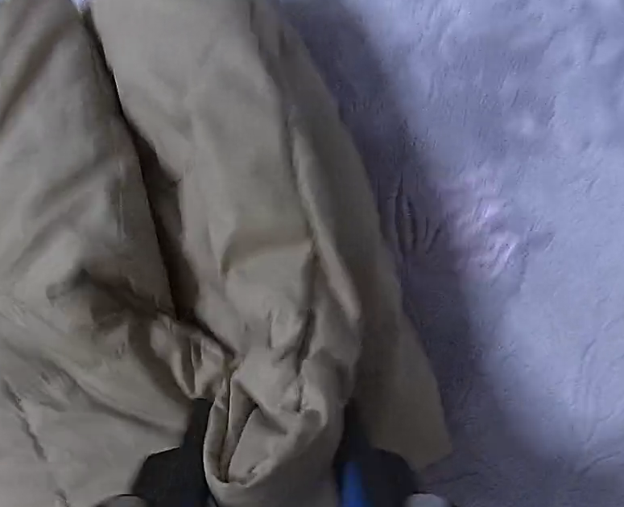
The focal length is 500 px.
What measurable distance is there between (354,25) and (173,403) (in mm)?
171

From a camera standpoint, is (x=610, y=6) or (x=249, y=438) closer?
(x=249, y=438)

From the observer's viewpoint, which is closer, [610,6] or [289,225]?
[289,225]

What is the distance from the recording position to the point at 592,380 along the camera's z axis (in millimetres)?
149

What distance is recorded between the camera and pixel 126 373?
12.4cm

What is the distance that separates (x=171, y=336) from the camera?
0.431 ft

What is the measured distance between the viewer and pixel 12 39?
0.143m

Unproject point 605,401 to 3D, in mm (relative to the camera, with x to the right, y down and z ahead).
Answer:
(103, 49, 146)

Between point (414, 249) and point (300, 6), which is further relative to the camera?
point (300, 6)

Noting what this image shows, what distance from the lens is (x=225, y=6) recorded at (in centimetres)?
13.7

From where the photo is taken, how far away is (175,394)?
0.125 meters

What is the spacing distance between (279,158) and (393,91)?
0.088 metres

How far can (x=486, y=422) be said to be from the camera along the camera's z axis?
6.35 inches

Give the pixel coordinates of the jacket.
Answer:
[155,191]

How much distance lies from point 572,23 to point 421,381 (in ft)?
0.496

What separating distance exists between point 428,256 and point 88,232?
0.380 feet

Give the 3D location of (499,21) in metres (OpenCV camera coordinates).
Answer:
(0.077, -0.094, 0.175)

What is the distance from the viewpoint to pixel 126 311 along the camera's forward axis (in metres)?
0.132
